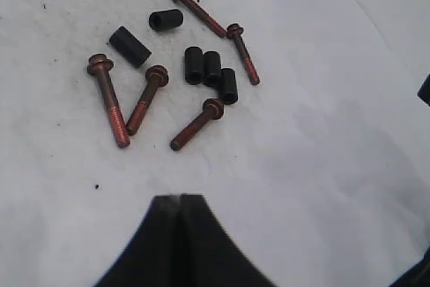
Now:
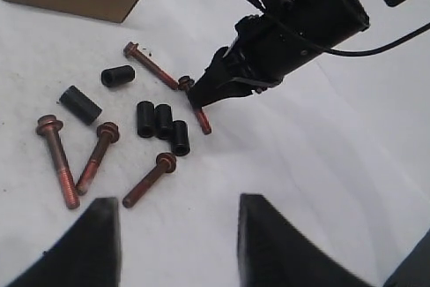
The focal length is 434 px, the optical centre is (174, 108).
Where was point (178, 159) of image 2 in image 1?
[225, 107]
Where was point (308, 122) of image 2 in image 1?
[359, 78]
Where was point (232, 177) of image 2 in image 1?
[279, 128]
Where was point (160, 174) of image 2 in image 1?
[207, 120]
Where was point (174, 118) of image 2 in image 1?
[223, 66]
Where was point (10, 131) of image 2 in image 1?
[62, 68]
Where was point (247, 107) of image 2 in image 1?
[295, 59]
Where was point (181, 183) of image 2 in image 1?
[227, 130]
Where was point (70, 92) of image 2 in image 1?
[120, 33]
